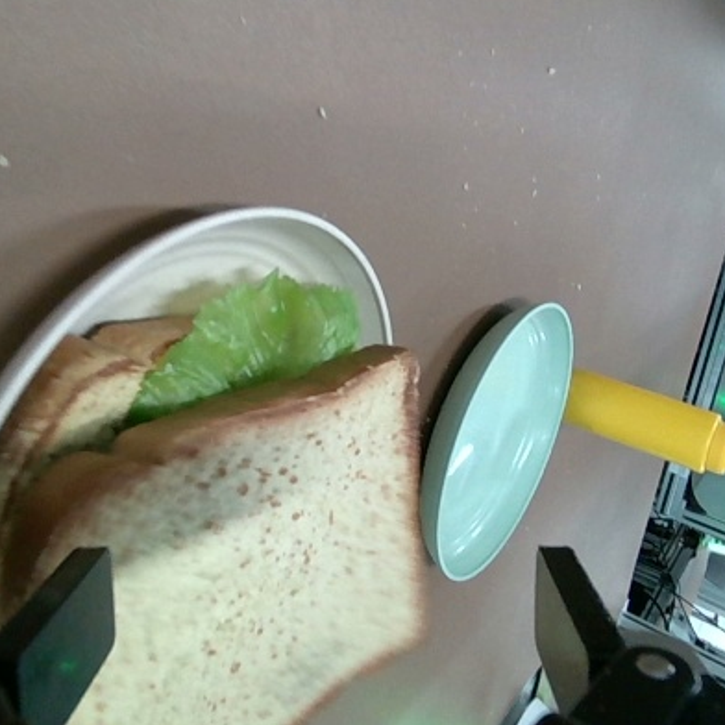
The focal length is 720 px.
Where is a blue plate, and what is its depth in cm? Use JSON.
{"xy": [500, 417], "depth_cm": 52.8}
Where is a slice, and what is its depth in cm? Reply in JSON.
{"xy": [252, 513], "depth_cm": 20.9}
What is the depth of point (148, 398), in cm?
20.9
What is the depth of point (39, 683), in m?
0.117
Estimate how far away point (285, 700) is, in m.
0.228
